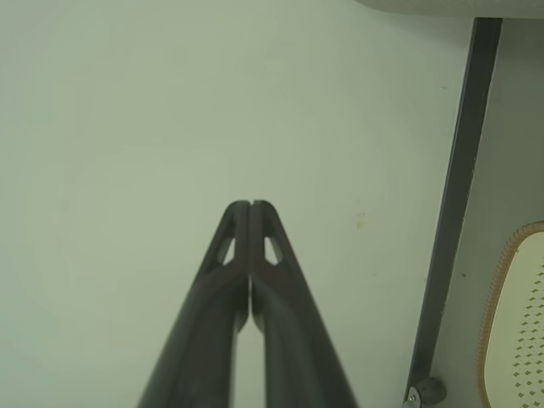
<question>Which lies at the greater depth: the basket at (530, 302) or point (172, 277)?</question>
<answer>point (172, 277)</answer>
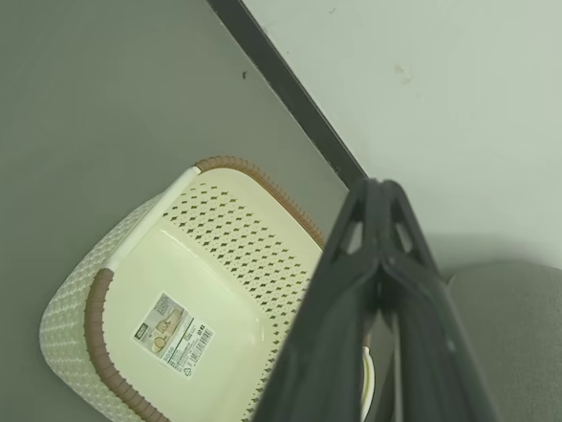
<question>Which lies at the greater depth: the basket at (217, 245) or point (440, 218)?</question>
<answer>point (440, 218)</answer>
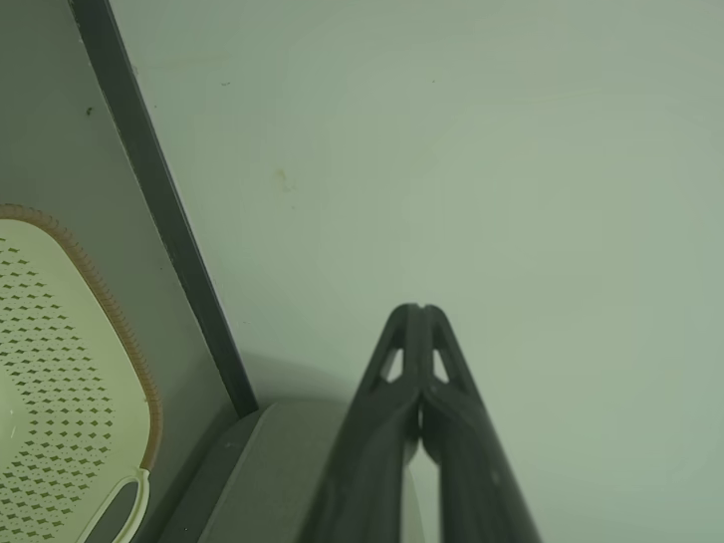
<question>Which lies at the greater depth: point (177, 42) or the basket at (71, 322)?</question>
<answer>point (177, 42)</answer>
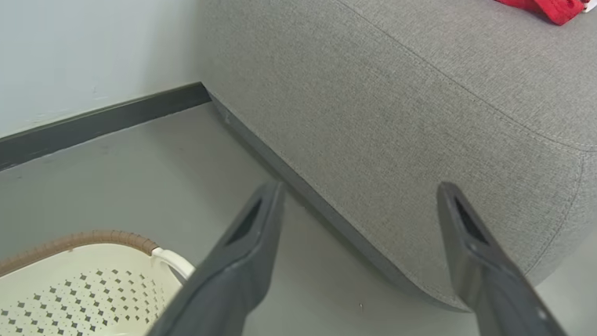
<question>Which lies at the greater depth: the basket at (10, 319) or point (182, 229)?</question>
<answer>point (182, 229)</answer>
